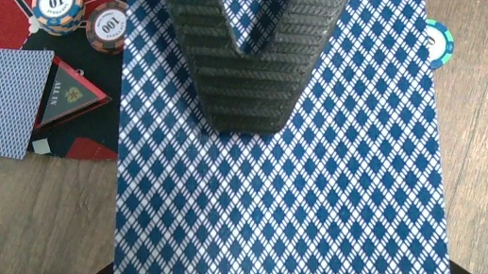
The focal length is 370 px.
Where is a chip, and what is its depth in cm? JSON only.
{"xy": [441, 42], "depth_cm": 27.3}
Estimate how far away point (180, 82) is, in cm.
7.3
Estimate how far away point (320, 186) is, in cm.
6.9
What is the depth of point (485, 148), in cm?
26.2
